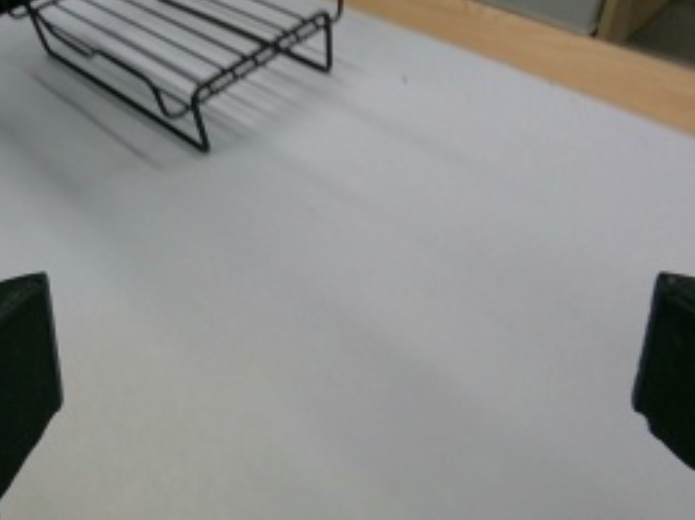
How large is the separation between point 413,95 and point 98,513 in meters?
0.29

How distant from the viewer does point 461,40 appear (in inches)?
17.37

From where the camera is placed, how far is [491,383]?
9.72 inches

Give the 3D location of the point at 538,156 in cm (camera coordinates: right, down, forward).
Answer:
(10.2, -5.6, 33.6)

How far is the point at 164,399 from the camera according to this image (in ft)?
0.80

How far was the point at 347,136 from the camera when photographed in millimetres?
353

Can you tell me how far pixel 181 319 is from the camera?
10.64 inches

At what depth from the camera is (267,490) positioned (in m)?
0.22

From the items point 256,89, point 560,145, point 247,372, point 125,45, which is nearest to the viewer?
point 247,372

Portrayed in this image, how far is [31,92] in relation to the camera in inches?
15.81

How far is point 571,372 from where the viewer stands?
24.9 centimetres

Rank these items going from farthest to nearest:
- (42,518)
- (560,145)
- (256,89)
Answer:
(256,89), (560,145), (42,518)

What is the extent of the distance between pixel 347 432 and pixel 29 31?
427 mm

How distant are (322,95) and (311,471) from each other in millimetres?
242

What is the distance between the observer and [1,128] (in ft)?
1.23

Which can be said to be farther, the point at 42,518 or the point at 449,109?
the point at 449,109

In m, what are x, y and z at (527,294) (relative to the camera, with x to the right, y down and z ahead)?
(0.079, 0.015, 0.275)

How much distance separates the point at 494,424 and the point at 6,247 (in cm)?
25.5

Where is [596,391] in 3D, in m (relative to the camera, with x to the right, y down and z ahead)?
(0.096, 0.051, 0.244)

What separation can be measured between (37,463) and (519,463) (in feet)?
0.60

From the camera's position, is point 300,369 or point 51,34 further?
point 51,34

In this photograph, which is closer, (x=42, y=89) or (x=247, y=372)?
(x=247, y=372)

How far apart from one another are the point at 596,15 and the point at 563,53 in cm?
111.9
